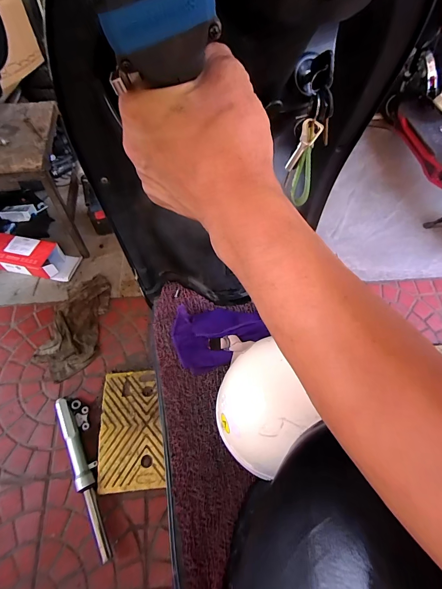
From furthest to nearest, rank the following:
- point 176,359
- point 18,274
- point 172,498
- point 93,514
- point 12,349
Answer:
point 18,274 > point 12,349 > point 93,514 > point 176,359 > point 172,498

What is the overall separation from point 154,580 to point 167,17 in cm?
98.2

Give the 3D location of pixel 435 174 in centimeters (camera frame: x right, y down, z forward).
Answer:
(87.3, -48.7, 122.4)

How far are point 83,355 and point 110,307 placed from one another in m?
0.170

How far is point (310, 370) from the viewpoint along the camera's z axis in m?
0.160

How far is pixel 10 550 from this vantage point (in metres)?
0.712

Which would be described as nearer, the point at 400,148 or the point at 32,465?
the point at 32,465

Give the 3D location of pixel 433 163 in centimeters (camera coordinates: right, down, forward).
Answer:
(85.3, -52.8, 120.8)

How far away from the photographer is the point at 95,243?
1126 mm

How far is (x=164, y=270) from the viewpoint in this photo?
678 millimetres

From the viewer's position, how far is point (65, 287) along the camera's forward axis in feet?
3.345

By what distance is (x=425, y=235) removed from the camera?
120.1 cm

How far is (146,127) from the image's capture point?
0.180m

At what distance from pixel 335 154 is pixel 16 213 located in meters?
1.171

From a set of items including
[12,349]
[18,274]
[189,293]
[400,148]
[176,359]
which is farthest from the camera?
[400,148]

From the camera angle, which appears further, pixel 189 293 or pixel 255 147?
pixel 189 293

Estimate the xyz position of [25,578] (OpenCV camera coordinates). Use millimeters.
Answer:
(-450, 652, 692)

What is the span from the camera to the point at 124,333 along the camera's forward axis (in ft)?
3.121

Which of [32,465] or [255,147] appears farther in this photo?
[32,465]

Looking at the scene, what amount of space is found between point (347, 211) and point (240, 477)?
1106 millimetres

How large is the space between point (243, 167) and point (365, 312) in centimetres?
10.1

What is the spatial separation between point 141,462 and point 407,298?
3.237 feet

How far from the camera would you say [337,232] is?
1.181 m
